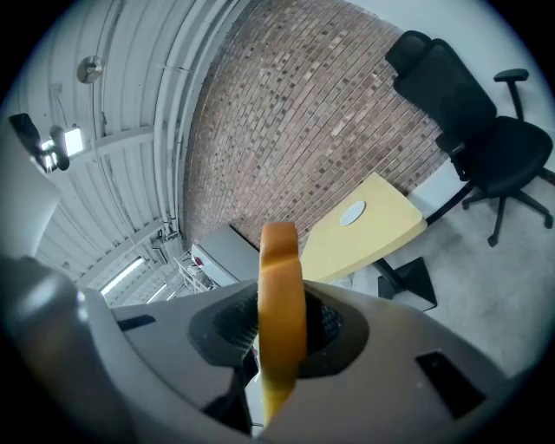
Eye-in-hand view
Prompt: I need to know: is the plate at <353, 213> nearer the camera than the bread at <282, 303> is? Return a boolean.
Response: False

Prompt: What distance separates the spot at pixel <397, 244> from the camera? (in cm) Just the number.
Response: 28.6

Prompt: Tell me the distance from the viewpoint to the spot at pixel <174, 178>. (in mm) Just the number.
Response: 1754

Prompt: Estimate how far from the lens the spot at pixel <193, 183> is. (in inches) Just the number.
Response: 74.6

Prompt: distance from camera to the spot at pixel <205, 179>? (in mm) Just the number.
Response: 1711

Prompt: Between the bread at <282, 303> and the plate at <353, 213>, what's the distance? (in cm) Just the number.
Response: 63.6

